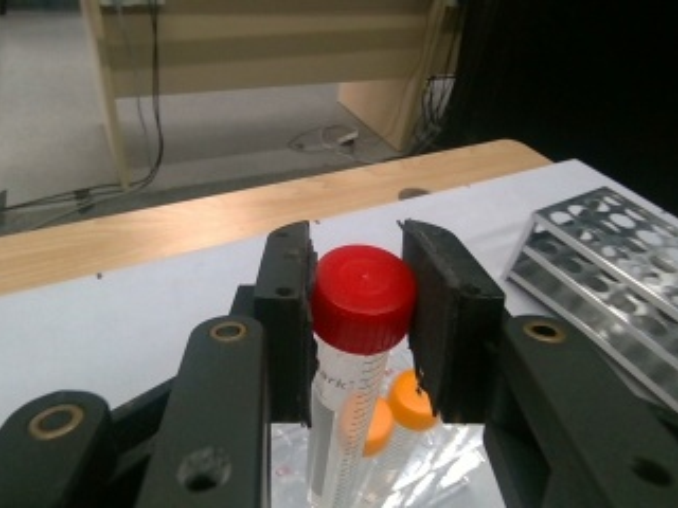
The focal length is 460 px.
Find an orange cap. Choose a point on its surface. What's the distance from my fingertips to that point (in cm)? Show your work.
Where the fingertips would meet: pixel (350, 262), depth ≈ 11.2 cm
Orange cap: pixel (407, 398), depth ≈ 16.9 cm
Forward = object depth - fingertip depth = 16.9 - 11.2 = 5.7 cm
Right of the fingertips ≈ 2.6 cm
Down from the fingertips ≈ 5.1 cm
Total distance = √(forward² + right² + down²) = √(5.7² + 2.6² + 5.1²) = 8.1 cm
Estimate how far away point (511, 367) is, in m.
0.067
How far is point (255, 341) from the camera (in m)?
0.068
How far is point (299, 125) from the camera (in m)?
2.138
